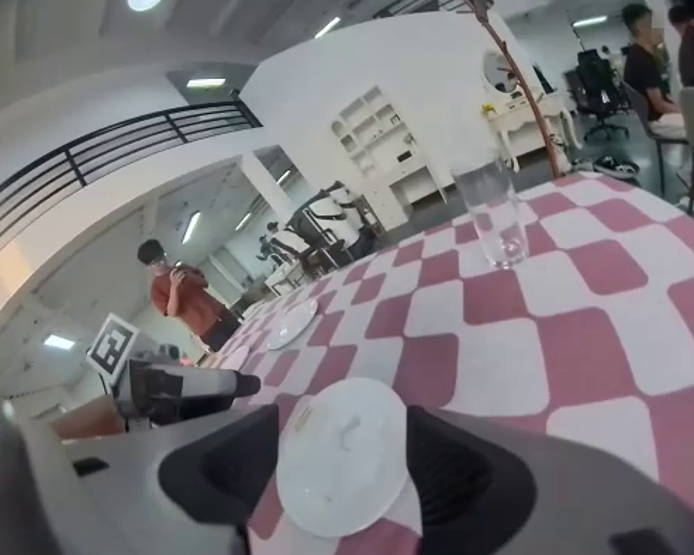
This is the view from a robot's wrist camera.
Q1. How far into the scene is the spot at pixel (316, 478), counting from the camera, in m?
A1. 0.145 m

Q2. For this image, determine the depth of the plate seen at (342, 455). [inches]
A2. 6.1 in

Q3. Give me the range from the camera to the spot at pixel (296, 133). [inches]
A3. 131.1 in

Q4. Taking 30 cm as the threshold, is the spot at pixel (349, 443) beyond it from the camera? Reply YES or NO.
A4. NO

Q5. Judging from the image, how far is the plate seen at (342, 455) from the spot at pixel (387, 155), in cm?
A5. 369.1 cm

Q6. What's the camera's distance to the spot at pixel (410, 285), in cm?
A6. 32.8 cm

